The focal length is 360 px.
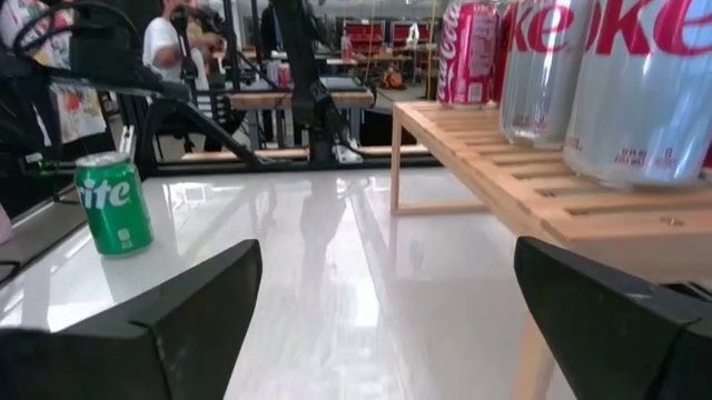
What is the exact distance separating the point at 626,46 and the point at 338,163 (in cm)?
64.3

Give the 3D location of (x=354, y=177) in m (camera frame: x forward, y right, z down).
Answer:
(0.749, 0.009, -0.047)

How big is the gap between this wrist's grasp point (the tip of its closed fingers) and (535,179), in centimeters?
15.2

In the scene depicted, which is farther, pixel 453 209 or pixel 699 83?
pixel 453 209

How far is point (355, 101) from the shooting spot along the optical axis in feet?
7.136

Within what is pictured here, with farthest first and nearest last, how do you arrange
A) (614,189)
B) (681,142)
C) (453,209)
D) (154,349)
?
(453,209), (614,189), (681,142), (154,349)

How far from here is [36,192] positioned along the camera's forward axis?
73.0 centimetres

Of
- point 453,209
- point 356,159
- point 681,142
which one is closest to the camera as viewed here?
point 681,142

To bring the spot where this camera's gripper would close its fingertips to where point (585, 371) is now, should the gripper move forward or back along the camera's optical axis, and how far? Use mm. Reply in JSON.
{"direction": "back", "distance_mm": 30}

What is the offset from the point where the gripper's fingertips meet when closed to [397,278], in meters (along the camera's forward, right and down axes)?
(0.311, 0.045, 0.072)

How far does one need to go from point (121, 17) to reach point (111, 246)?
0.887 ft

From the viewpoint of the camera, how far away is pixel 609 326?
72 mm

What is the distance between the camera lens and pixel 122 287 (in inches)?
16.18

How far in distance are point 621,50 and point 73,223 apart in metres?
0.705

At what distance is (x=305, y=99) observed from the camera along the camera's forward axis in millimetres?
695

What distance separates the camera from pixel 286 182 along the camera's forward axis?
2.391ft

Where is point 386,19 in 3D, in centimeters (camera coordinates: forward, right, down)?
(396.9, 40.2, -199.3)

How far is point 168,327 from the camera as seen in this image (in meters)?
0.064

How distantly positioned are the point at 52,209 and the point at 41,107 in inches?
12.96

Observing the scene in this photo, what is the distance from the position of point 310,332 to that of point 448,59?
35.0cm

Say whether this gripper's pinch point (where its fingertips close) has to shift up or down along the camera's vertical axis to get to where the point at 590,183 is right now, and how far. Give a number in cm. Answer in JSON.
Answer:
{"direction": "up", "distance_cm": 2.8}

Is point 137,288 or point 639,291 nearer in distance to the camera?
point 639,291

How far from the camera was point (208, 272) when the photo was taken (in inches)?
3.27

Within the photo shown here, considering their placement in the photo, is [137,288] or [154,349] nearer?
[154,349]

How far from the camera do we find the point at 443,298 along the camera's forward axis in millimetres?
385

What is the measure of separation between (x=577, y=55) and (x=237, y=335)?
275 mm

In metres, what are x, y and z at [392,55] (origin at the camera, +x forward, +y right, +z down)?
(4.079, 0.475, -1.642)
